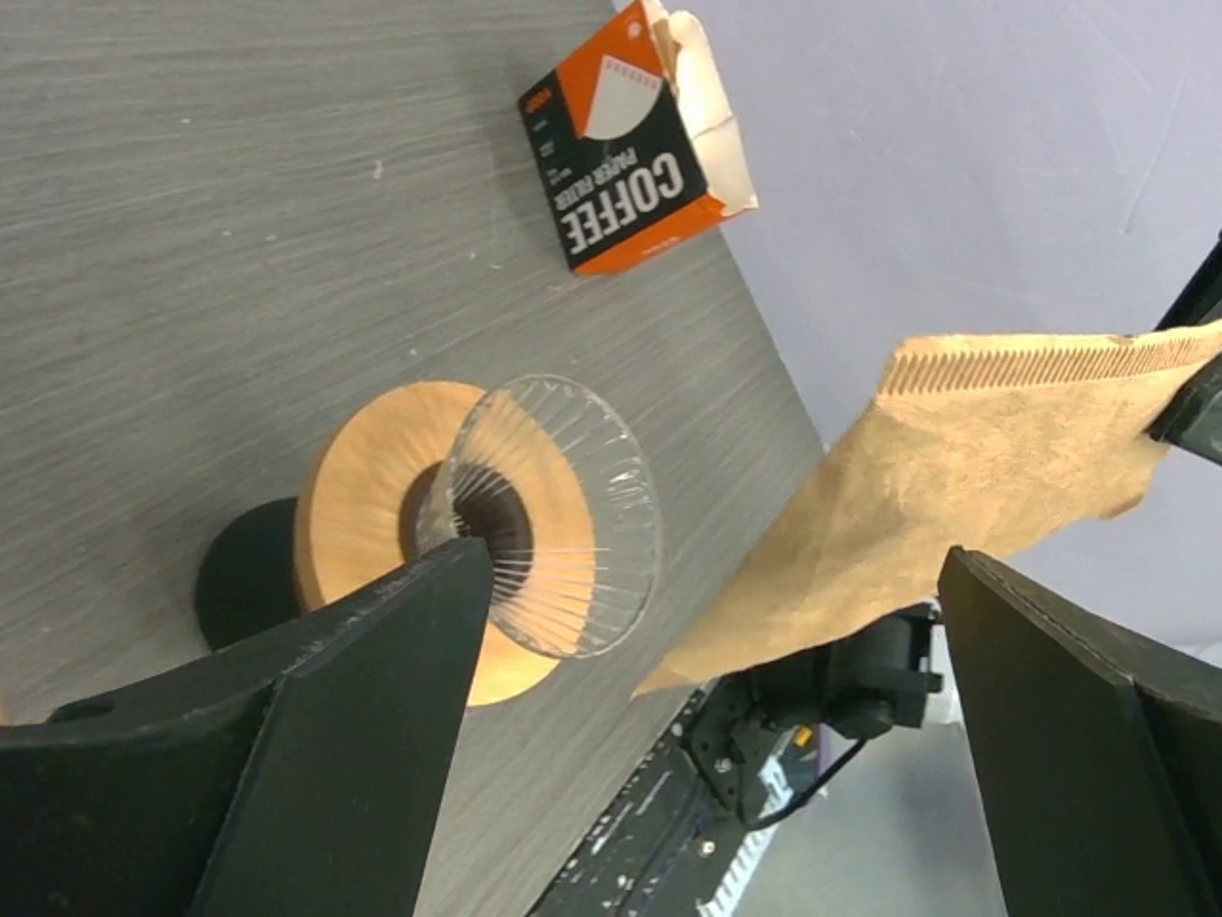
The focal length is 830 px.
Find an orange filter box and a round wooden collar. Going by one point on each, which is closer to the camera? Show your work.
Orange filter box: at (625, 113), depth: about 53.6 cm
Round wooden collar: at (377, 463), depth: about 28.1 cm
Depths: 28.1 < 53.6
Answer: round wooden collar
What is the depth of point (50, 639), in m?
0.312
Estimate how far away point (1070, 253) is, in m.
0.695
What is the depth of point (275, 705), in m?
0.079
